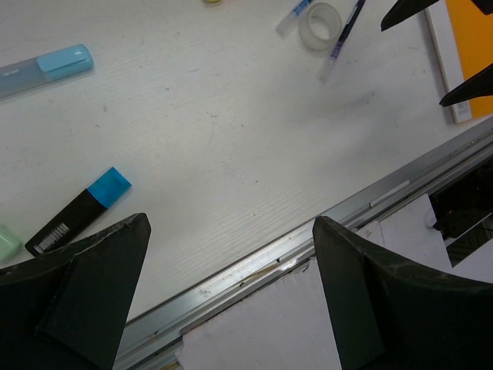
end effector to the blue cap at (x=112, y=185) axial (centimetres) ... 10.1
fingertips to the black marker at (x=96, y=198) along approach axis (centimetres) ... 8.8
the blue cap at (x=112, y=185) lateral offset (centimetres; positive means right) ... -11.8
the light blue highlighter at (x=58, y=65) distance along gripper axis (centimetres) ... 18.0
